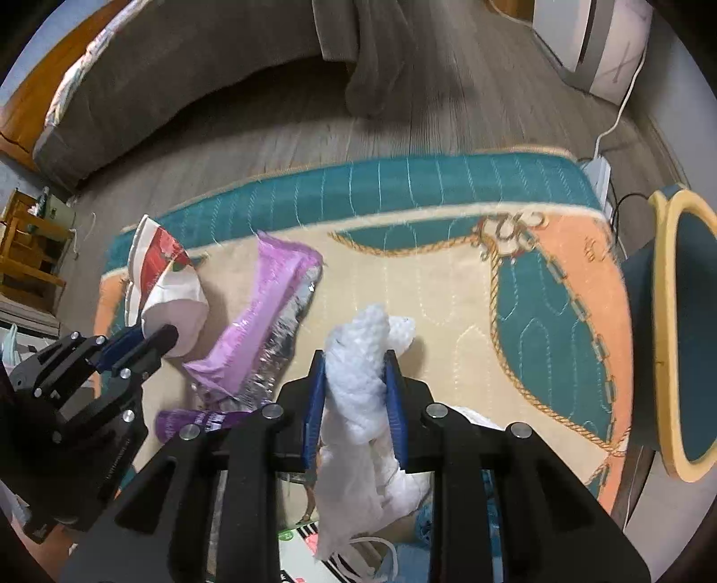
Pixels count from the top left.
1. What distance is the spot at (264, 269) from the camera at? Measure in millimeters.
The depth is 166mm.
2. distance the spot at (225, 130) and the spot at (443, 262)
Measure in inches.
About 29.3in apart.
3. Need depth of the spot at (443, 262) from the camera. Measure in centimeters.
Somewhere near 15.2cm.
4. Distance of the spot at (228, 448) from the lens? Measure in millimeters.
Looks like 63mm.
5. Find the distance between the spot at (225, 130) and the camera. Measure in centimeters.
Its depth is about 60.1cm.
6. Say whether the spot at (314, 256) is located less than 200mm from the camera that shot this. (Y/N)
Y
